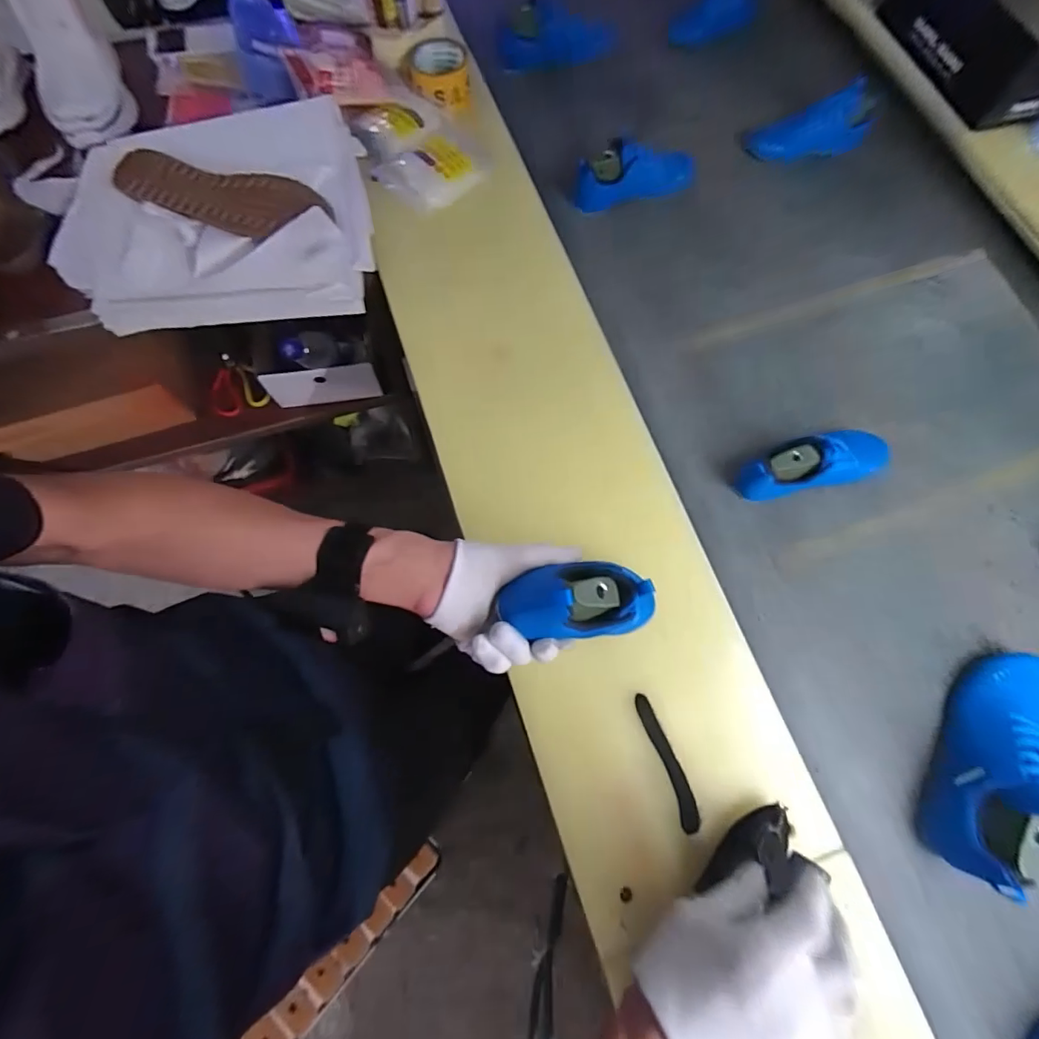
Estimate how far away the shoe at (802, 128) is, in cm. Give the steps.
Edge pixels: (752, 156), (872, 97)
Real size parallel to the image plane ~ 22.8 cm
Size in the image = sqrt((872 - 752)**2 + (156 - 97)**2) = 134 px
Focal length ~ 490 px
Distance from the camera = focal length * real size / size in the image = 490 * 22.8 / 134 = 83.4 cm
